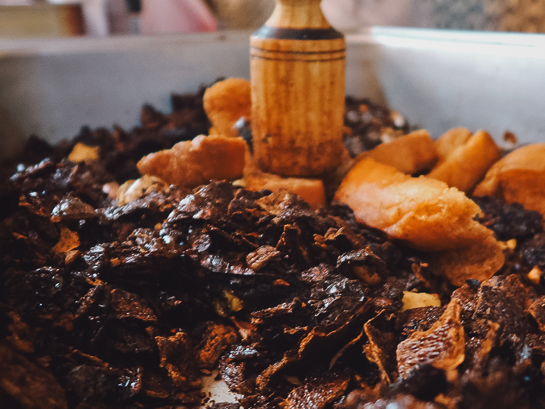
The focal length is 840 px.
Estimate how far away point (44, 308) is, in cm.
36.1
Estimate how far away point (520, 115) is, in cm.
53.6
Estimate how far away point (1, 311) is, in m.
0.351
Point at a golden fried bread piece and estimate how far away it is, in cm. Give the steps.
Position in the image: (410, 206)
Edge pixels: (343, 181), (489, 232)
Apparent span = √((489 - 343)² + (232 - 181)²) = 155 px
True span ≈ 7.5 cm
Distance = focal length · true span / apparent span = 840 · 7.5 / 155 = 40.6 cm
